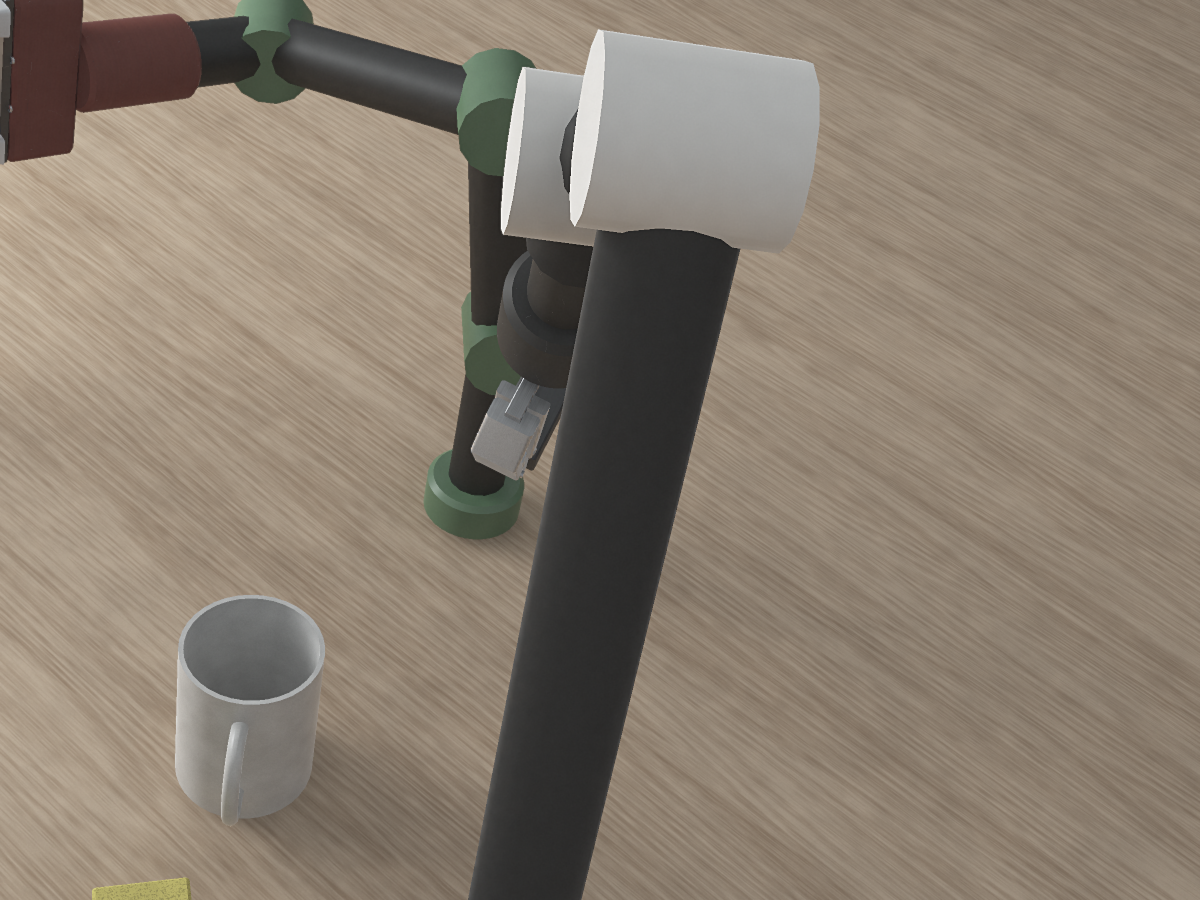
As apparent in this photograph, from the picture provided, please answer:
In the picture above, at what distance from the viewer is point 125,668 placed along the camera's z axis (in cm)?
111.8

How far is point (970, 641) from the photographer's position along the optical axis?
128.7 cm

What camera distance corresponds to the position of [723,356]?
1499 millimetres

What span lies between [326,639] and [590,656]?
20.53 inches

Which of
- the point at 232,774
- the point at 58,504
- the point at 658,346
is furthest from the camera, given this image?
the point at 58,504

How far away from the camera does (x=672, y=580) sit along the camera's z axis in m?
1.276

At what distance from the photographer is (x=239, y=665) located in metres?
1.075

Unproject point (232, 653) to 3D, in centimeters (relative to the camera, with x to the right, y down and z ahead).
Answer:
(-23.5, 13.0, 106.5)

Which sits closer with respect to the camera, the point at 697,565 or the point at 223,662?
the point at 223,662

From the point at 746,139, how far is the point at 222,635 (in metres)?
0.607

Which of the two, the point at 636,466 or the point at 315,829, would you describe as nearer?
the point at 636,466

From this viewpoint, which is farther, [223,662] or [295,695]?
[223,662]

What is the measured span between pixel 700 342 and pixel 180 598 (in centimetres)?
66.6

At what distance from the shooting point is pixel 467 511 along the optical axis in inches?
49.03

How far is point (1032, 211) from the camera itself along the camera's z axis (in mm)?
1794

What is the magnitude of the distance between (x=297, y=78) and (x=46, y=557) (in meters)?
0.380

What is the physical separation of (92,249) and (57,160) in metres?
0.141

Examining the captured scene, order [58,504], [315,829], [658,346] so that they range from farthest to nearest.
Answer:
1. [58,504]
2. [315,829]
3. [658,346]

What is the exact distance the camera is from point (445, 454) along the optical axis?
50.49 inches

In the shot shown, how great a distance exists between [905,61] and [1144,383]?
1.960 ft

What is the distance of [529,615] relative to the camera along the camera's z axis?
694mm

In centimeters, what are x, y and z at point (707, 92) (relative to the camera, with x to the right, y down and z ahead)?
(3.6, -12.1, 56.1)

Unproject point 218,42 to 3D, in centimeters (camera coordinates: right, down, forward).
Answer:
(-25.5, -27.2, 111.2)
